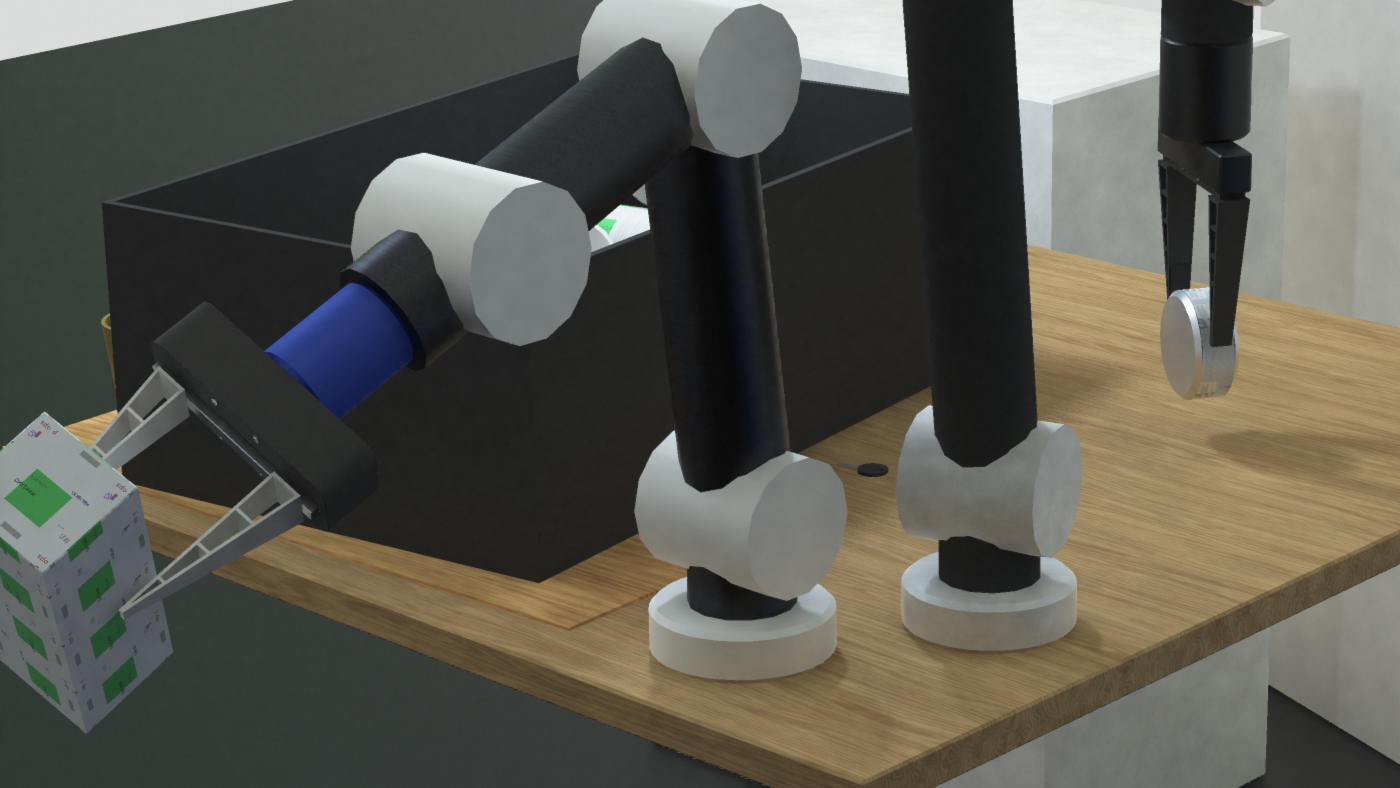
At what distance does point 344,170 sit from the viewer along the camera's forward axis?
9.202 feet

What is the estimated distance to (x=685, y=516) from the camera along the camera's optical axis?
226.4 centimetres

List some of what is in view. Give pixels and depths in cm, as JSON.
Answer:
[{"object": "box", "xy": [74, 575], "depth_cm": 183.1}]

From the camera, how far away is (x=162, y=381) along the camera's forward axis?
196.8 centimetres

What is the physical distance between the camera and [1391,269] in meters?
3.900

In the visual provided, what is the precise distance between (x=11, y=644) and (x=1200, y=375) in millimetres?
1051

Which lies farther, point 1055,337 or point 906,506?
point 1055,337

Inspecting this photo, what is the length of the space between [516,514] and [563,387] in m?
0.095

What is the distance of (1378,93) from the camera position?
3.872m

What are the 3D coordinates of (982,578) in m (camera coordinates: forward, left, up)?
(2.315, -0.187, -0.122)

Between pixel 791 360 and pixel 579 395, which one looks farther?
pixel 791 360

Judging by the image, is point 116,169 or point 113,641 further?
point 116,169

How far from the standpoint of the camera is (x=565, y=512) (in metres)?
2.452

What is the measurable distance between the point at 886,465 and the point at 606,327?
12.41 inches

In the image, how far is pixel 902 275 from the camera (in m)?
2.779

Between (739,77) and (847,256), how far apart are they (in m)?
0.588

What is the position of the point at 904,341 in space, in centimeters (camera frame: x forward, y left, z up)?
(279.9, -16.4, 4.2)

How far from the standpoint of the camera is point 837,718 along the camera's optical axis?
221.2 centimetres
